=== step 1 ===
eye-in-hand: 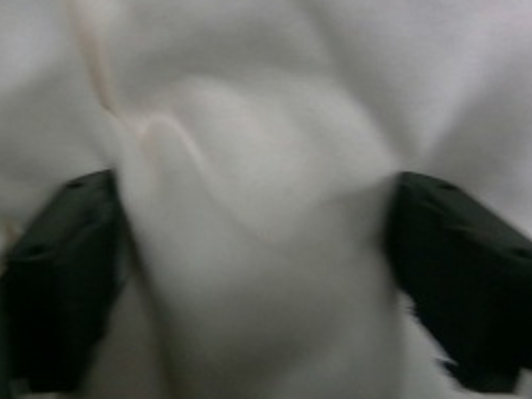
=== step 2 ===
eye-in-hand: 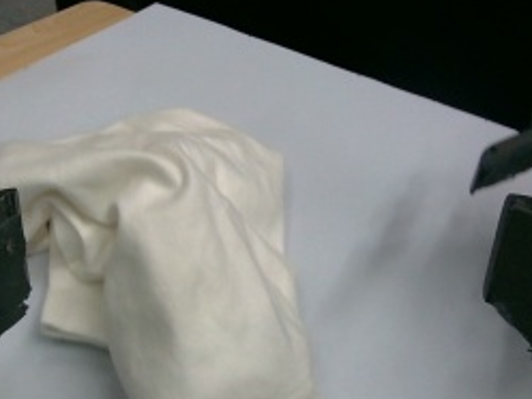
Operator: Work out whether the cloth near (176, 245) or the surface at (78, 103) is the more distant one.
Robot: The surface at (78, 103).
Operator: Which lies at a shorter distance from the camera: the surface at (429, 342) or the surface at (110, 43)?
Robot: The surface at (429, 342).
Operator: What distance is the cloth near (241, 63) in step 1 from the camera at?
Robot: 9 cm.
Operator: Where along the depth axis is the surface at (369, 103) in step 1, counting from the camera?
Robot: 10 cm.
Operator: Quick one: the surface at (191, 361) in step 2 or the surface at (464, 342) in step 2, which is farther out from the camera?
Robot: The surface at (464, 342) in step 2.
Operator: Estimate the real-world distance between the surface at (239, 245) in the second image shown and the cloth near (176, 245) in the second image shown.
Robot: 3 cm.
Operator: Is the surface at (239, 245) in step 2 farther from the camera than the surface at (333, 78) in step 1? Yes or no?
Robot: Yes.
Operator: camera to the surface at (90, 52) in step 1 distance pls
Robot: 9 cm.
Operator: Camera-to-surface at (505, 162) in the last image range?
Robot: 25 cm.
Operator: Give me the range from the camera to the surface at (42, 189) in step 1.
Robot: 9 cm.
